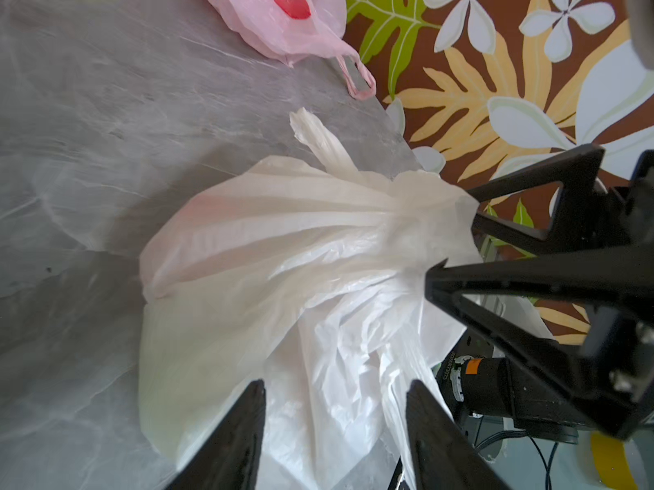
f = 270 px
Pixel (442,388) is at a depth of 34.6 cm.
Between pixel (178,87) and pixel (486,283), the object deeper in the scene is pixel (178,87).
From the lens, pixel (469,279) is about 10.8 cm away.
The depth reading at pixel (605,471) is 49.9 cm.
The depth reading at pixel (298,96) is 37.8 cm.
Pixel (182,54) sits 29.7 cm from the camera.
